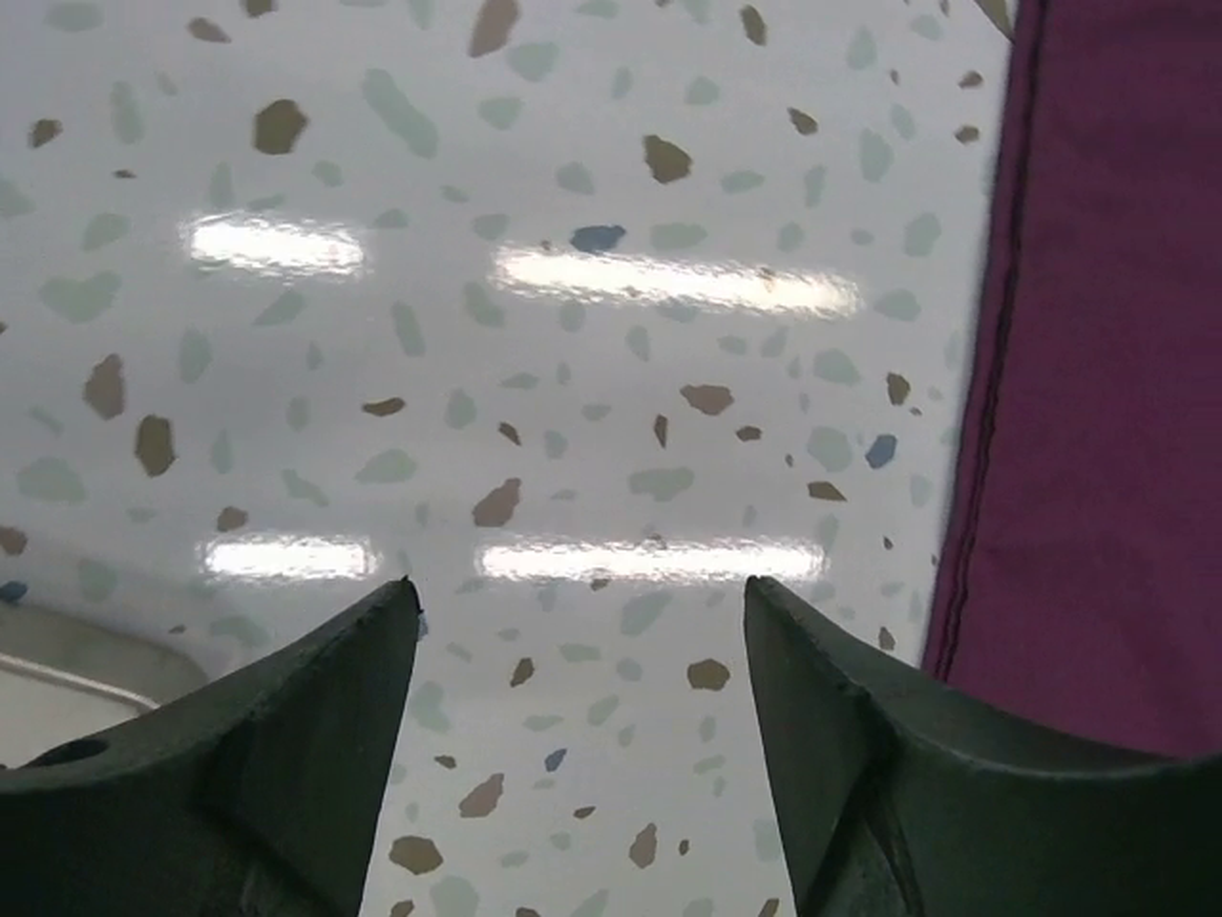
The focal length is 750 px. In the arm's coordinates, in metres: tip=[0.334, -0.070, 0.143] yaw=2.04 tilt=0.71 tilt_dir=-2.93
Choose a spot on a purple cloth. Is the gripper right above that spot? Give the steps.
Purple cloth: pixel (1075, 600)
Where the gripper would land: (519, 476)
Gap right in the picture ~ 0.252 m
Gap up in the picture ~ -0.066 m
Picture right, in the arm's axes = (cos(yaw), sin(yaw)) = (cos(2.04), sin(2.04)) = (-0.452, 0.892)
Picture up, in the arm's axes = (-sin(yaw), cos(yaw)) = (-0.892, -0.452)
Move = gap right * picture right + gap up * picture up = 0.252 * (-0.452, 0.892) + (-0.066) * (-0.892, -0.452) = (-0.055, 0.255) m
Goal = tip + move = (0.334, -0.070) + (-0.055, 0.255) = (0.279, 0.185) m
Distance to move = sqrt((-0.055)**2 + 0.255**2) = 0.261 m
Lined up (within 0.02 m)? 0.261 >= 0.02, so no
